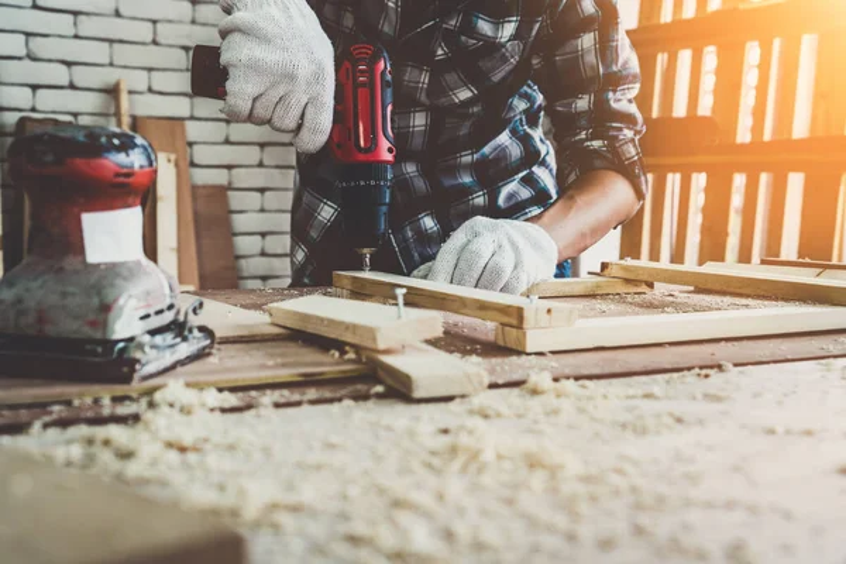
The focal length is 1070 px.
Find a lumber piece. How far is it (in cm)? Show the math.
Location: (460, 301)
Opposite edges: (333, 275), (573, 320)
Apparent size = sqrt((573 - 333)^2 + (320 - 275)^2) = 244 px
True size: about 20.3 cm
Distance from the camera = focal length * true size / apparent size = 1070 * 20.3 / 244 = 89.0 cm
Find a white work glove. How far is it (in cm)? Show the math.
Location: (494, 255)
Opposite edges: (412, 274), (557, 251)
Apparent size = sqrt((557 - 412)^2 + (274 - 251)^2) = 147 px
True size: about 14.6 cm
Distance from the camera = focal length * true size / apparent size = 1070 * 14.6 / 147 = 106.3 cm
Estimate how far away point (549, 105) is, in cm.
137.9
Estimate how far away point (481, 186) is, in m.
1.307
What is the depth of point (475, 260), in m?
1.033
